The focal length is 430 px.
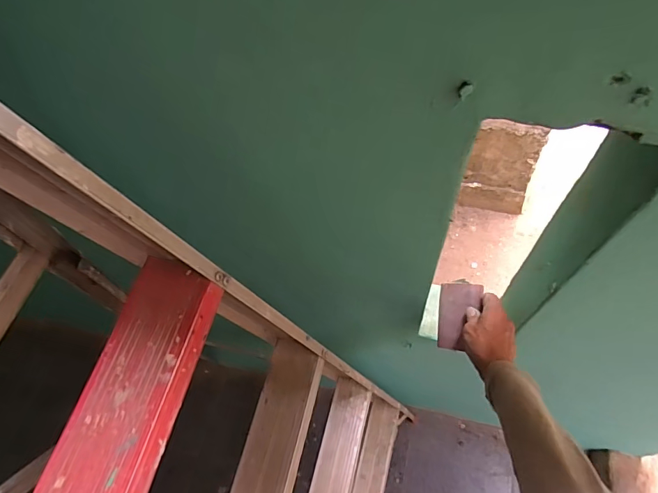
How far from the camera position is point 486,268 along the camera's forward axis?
1582mm

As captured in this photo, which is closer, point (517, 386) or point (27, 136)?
point (27, 136)

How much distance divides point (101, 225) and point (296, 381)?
0.358 m

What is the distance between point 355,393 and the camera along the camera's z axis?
860 millimetres

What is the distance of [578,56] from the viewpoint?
106.1 centimetres

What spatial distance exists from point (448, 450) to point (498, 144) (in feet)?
3.149

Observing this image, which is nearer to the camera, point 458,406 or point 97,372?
point 97,372

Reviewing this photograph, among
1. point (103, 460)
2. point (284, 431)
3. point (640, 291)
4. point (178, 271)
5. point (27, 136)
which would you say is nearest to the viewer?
point (27, 136)

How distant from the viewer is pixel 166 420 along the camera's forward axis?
0.358 metres

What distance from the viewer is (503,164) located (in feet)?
4.734

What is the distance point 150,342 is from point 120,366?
0.030 m

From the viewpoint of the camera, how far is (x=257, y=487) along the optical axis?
0.563 metres

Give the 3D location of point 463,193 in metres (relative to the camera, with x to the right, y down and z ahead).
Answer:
(0.513, -0.200, 1.604)

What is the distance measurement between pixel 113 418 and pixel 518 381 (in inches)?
15.00

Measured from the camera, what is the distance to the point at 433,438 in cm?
126.1

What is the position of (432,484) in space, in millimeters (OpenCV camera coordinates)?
(299, 686, 1215)

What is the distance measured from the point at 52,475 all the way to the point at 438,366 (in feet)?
3.662

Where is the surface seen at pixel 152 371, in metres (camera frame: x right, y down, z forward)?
(-0.147, 0.105, 0.368)

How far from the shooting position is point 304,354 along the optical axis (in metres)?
0.636

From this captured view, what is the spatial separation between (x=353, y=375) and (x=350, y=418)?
13.4 centimetres

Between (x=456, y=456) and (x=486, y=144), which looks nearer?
(x=456, y=456)

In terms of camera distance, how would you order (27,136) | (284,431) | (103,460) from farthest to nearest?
(284,431), (103,460), (27,136)

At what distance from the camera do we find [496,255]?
159.9cm
